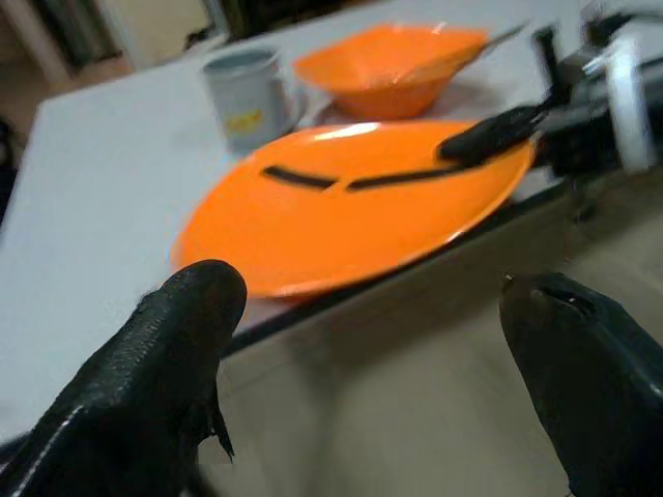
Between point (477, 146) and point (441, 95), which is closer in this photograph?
point (477, 146)

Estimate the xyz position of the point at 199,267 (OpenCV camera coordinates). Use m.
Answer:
(-0.028, 0.004, 0.089)

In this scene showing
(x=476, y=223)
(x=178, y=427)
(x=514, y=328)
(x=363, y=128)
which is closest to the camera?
(x=178, y=427)

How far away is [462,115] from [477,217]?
230 millimetres

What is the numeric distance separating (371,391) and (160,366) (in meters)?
0.857

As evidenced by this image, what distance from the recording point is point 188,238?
0.939 feet

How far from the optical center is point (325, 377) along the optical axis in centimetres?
89.6

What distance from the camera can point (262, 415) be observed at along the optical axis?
2.859ft

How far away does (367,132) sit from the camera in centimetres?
37.2

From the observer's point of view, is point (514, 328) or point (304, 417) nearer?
point (514, 328)

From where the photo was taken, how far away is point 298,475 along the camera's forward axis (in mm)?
814

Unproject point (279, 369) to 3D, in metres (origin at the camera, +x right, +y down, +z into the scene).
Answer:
(-0.117, 0.261, 0.920)

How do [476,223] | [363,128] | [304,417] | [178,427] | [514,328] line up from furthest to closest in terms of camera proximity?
[304,417] → [363,128] → [476,223] → [514,328] → [178,427]

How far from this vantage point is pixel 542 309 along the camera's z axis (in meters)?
0.080

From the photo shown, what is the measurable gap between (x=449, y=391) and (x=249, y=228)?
2.257ft

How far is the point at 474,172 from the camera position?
0.919 ft

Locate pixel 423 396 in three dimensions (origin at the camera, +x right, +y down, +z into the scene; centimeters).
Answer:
(18.0, 29.6, 84.9)

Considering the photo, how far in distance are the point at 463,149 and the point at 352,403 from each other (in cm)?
69.0

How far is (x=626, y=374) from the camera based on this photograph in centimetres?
6.2

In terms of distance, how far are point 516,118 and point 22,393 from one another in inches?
13.17

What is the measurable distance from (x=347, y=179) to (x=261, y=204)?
0.068m

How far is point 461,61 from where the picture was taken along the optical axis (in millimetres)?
395
